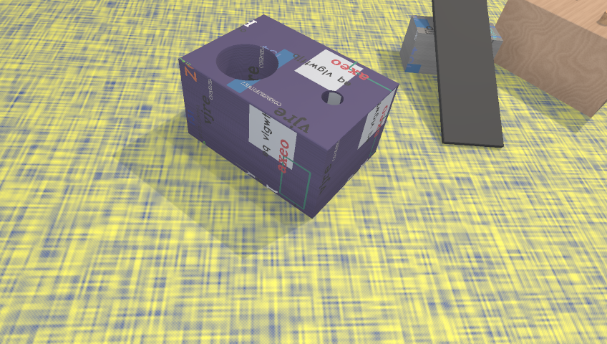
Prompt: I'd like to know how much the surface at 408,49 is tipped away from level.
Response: 90°

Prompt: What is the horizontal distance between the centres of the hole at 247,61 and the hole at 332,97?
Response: 7 cm

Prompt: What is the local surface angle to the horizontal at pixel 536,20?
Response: 90°

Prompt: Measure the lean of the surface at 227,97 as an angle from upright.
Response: 0°

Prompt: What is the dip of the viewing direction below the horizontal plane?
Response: 49°

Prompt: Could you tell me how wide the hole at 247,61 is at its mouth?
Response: 4 cm

